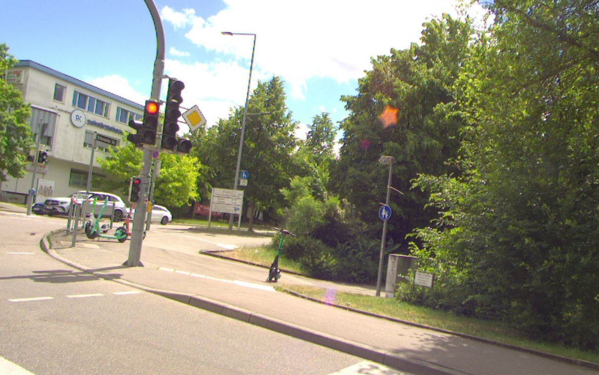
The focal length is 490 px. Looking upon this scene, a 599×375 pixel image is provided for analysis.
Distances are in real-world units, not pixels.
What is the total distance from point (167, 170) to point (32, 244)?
1318 inches

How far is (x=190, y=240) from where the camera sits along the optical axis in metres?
18.8

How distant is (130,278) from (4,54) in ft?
105

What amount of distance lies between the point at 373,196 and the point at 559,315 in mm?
16285

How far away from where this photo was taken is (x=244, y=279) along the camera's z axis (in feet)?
36.5

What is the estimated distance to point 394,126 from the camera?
2476 centimetres

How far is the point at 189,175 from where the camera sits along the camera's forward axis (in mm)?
46073

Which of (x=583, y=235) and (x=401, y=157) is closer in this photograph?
(x=583, y=235)

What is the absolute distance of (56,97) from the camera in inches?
1742

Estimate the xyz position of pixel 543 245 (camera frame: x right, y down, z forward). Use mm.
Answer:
(3782, 853, 7255)

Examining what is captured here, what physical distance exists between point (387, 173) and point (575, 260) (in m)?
15.2

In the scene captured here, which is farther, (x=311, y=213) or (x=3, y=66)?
(x=3, y=66)

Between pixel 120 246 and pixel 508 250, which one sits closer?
pixel 508 250

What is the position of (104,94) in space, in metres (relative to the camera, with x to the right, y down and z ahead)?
(-17.36, -7.91, 46.12)

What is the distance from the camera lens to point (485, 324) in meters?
9.11

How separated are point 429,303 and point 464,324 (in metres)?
2.91

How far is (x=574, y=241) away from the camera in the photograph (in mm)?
7391

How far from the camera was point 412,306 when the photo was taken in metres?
11.5

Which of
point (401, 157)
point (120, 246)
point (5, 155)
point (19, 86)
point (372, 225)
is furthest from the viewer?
point (19, 86)

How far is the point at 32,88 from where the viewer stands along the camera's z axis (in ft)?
133

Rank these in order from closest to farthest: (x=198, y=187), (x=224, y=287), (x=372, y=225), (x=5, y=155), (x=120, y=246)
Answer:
1. (x=224, y=287)
2. (x=120, y=246)
3. (x=372, y=225)
4. (x=5, y=155)
5. (x=198, y=187)

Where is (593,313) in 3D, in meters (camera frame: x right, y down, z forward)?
(4.70, 1.92, 7.36)

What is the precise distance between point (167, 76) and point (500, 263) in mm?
7060
